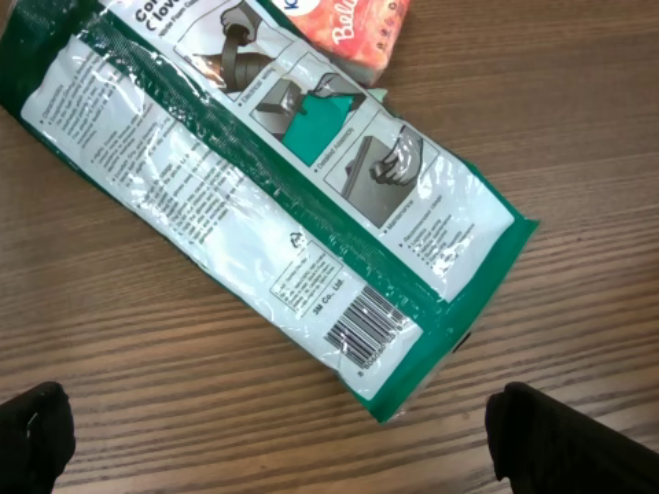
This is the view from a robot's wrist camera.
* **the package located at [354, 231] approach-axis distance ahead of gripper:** 0.135 m.
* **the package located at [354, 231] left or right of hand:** Right.
